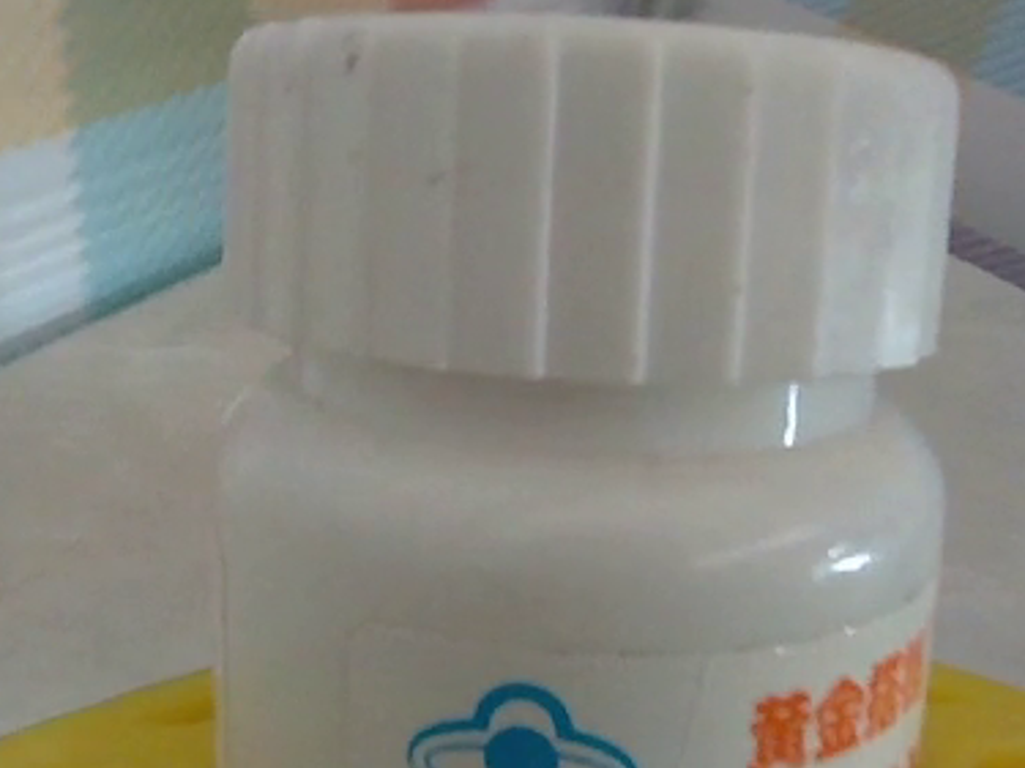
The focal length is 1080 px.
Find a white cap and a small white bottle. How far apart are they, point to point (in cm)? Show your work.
White cap: at (594, 200), depth: about 4.8 cm
Small white bottle: at (583, 523), depth: about 5.1 cm
Offset across the image: about 1.5 cm
Depth offset = 5.1 - 4.8 = 0.3 cm
Straight-line distance = sqrt(offset across the image^2 + depth offset^2) = sqrt(1.5^2 + 0.3^2) = 1.5 cm
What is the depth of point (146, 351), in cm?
42.6
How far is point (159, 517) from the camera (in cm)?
36.2
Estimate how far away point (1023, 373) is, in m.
0.53
